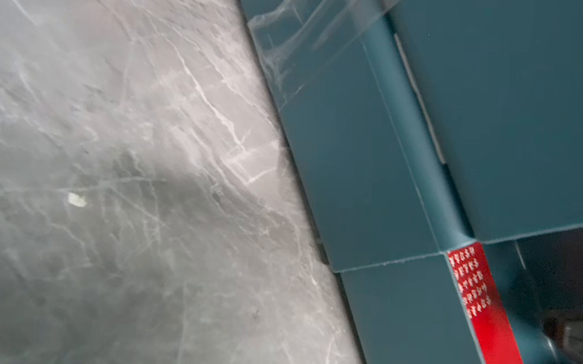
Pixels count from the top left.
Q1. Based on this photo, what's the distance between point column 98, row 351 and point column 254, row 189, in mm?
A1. The distance is about 84 millimetres.

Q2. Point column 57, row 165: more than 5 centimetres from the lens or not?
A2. yes

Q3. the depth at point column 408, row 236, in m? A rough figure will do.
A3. Point column 408, row 236 sits about 0.14 metres away.

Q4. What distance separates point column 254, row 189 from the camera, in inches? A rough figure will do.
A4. Close to 7 inches.

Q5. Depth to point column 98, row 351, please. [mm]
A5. Close to 127 millimetres.

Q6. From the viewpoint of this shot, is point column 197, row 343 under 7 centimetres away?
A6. no

